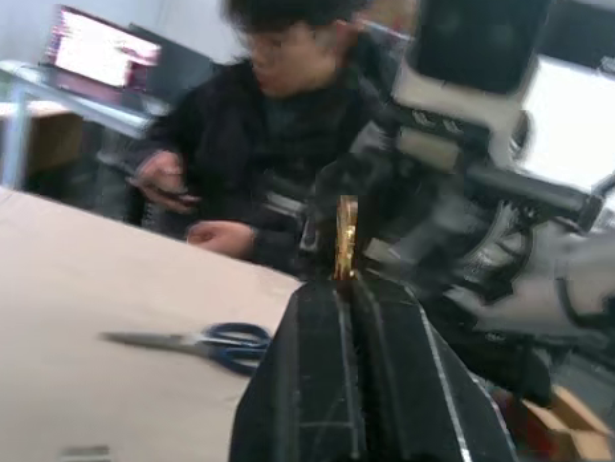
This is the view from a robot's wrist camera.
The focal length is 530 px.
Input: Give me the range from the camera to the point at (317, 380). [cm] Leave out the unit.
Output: 6.2
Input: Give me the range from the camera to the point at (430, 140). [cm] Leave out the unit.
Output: 17.4
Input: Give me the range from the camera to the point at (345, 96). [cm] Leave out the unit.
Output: 93.8
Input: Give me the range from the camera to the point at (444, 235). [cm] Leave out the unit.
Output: 17.3
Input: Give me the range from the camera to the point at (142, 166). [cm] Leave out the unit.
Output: 97.8
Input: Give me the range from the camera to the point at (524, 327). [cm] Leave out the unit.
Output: 34.7
